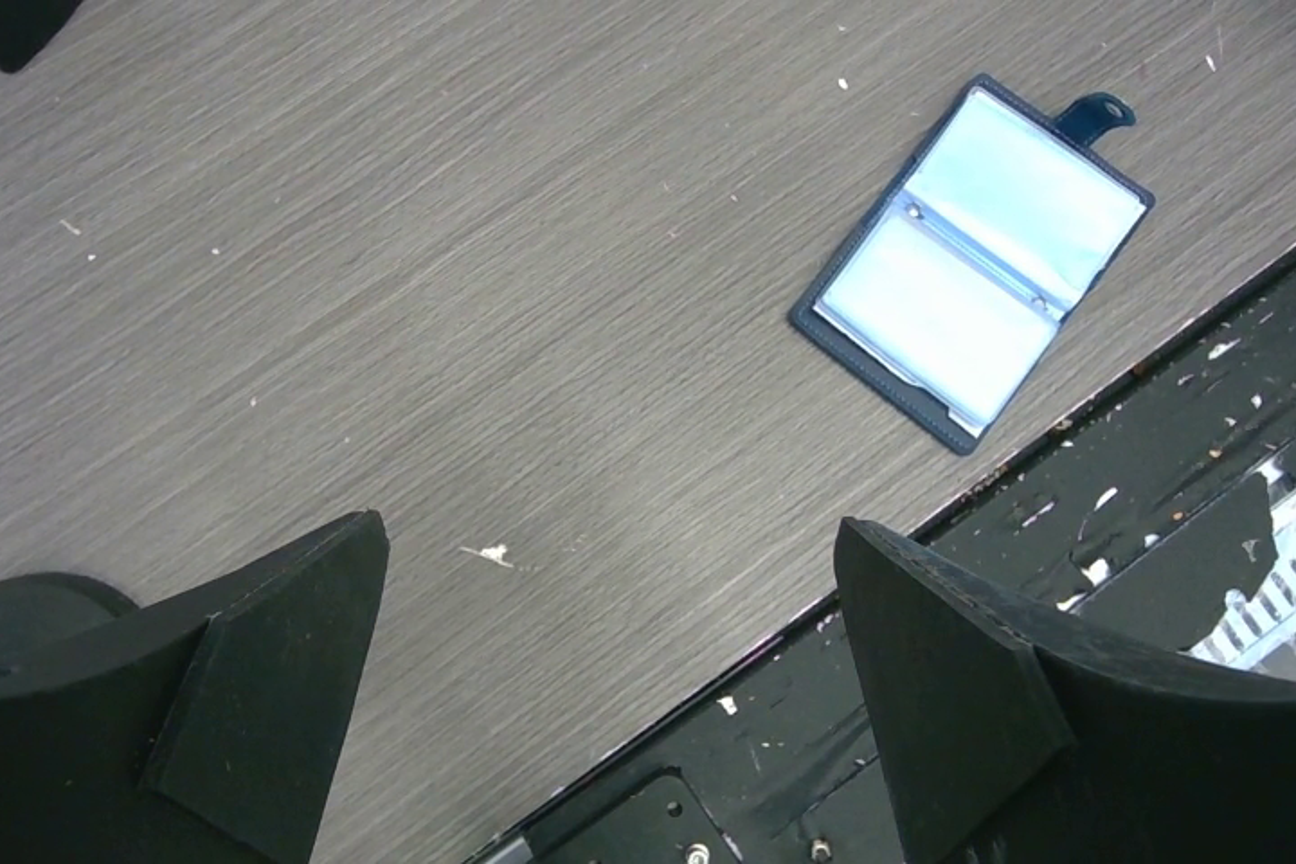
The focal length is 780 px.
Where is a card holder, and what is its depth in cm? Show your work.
Position in the image: (949, 288)
Edge pixels: (874, 390), (1100, 93)
Apparent size = √((1100 − 874)² + (390 − 93)²) = 373 px
Real size ≈ 17.0 cm
Depth = focal length × real size ÷ apparent size = 780 × 17.0 ÷ 373 = 35.5 cm
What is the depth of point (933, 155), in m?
0.360
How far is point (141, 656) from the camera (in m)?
0.078
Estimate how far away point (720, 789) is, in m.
0.329
